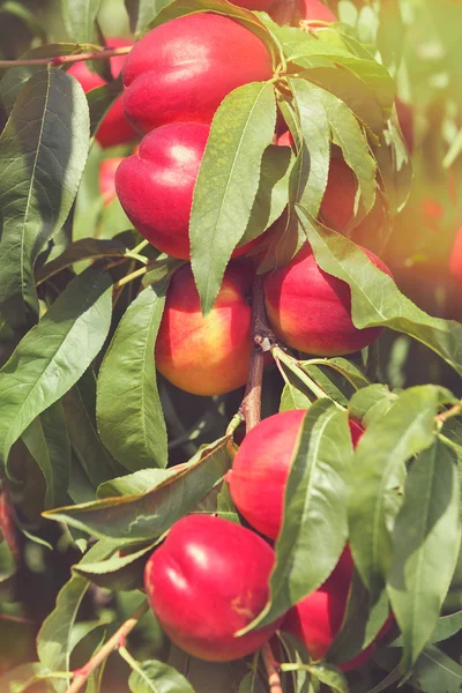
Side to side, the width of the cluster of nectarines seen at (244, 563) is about eleven centimetres.
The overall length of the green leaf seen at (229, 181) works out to eleven centimetres.
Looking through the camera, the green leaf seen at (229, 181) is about fifty-nine centimetres away.
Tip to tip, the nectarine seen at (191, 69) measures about seven centimetres.
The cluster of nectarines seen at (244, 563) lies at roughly fifty-five centimetres from the camera.
